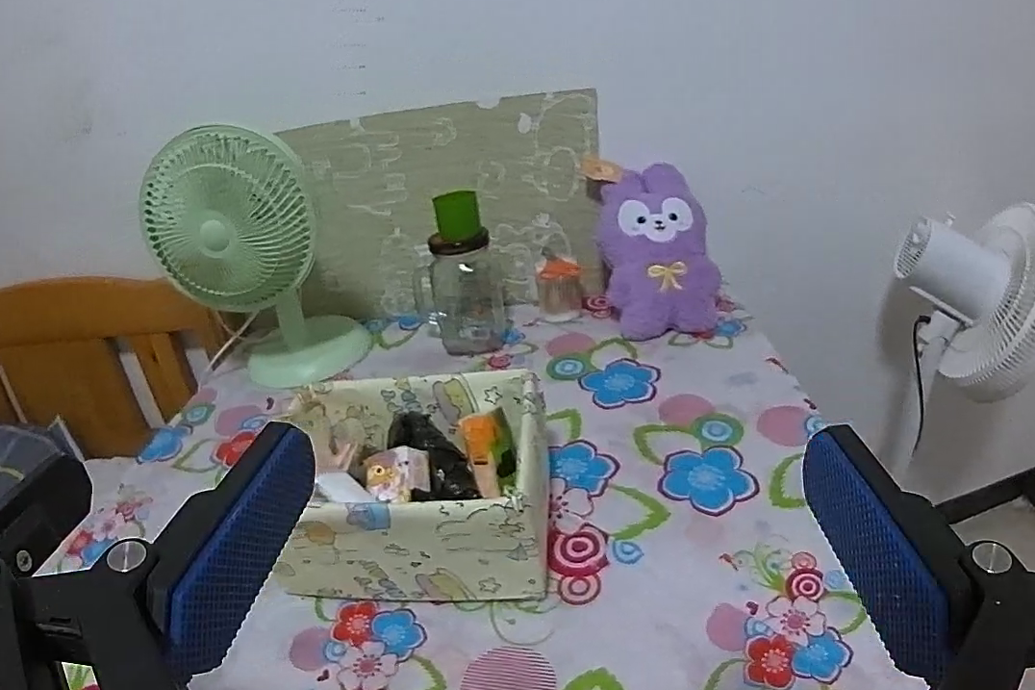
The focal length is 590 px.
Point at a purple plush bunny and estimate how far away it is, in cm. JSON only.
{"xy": [666, 284], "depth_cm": 66.9}
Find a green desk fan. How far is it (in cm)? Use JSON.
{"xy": [227, 211], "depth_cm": 53.6}
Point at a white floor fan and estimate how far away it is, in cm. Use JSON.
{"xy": [1002, 289], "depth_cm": 62.4}
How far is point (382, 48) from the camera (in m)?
0.707
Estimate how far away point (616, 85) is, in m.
0.736
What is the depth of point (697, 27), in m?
0.713
